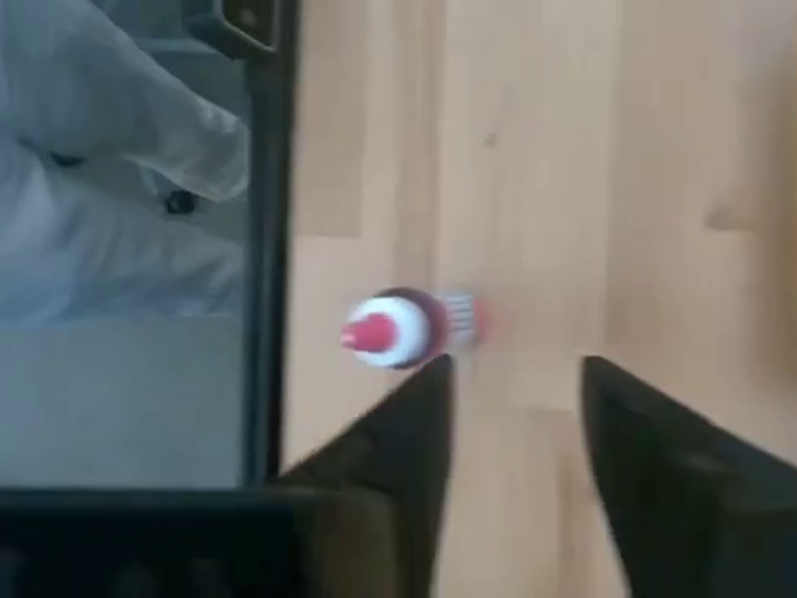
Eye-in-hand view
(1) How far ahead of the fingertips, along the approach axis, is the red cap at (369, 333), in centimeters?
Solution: 8.4
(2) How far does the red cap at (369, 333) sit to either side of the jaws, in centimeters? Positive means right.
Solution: -4.8
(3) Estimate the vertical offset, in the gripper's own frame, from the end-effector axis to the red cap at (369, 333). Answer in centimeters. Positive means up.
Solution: -2.6
